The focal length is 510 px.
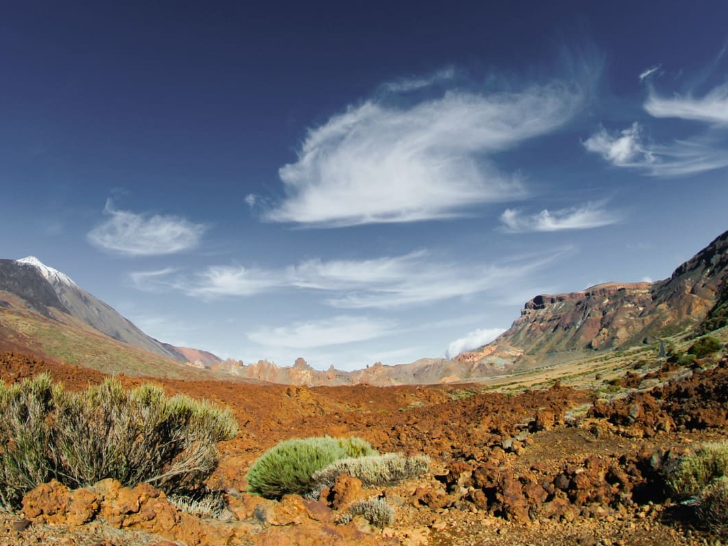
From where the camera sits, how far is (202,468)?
8751 millimetres

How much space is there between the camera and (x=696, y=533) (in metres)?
6.02

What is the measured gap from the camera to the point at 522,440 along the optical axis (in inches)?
527

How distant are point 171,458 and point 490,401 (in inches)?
768

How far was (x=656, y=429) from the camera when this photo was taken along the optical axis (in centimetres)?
1141

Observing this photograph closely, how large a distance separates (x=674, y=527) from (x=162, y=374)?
184 feet

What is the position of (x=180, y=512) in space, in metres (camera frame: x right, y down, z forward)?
(-2.52, 3.27, 6.83)

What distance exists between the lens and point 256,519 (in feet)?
25.9

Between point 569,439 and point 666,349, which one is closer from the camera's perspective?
point 569,439

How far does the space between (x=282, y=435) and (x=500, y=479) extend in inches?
535

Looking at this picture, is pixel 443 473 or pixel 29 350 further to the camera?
pixel 29 350

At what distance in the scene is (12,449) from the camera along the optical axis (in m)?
7.21

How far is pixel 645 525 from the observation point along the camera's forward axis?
6.63 m

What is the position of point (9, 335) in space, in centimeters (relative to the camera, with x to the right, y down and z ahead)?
(-3884, 681, 5353)

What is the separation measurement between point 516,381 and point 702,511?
56.9 metres

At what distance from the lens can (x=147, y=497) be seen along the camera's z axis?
6521mm

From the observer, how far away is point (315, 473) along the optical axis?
10366 millimetres

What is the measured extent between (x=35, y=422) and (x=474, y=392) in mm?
36555

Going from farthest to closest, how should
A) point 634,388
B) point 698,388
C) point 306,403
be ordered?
1. point 306,403
2. point 634,388
3. point 698,388

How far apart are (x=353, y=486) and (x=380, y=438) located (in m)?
9.58

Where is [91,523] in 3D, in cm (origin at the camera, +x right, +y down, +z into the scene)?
(-330, 301, 596)

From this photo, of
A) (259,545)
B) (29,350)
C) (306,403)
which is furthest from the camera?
(29,350)

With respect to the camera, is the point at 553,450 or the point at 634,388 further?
the point at 634,388
